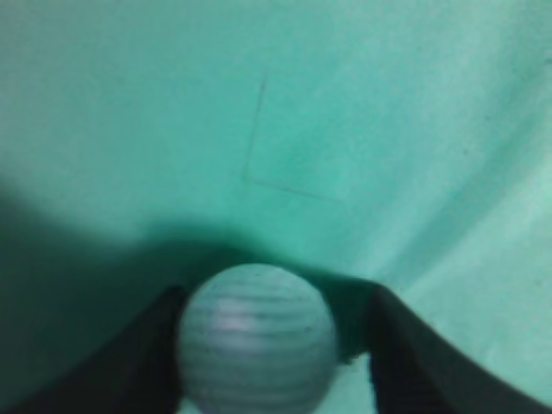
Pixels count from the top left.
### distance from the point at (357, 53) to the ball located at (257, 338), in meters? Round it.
0.08 meters.

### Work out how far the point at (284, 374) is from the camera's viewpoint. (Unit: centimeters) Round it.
10 centimeters.

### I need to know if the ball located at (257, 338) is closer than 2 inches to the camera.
No.

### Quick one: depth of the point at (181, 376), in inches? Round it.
4 inches.

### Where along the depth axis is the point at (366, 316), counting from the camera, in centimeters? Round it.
11 centimeters.

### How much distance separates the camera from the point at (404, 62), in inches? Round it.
4 inches.

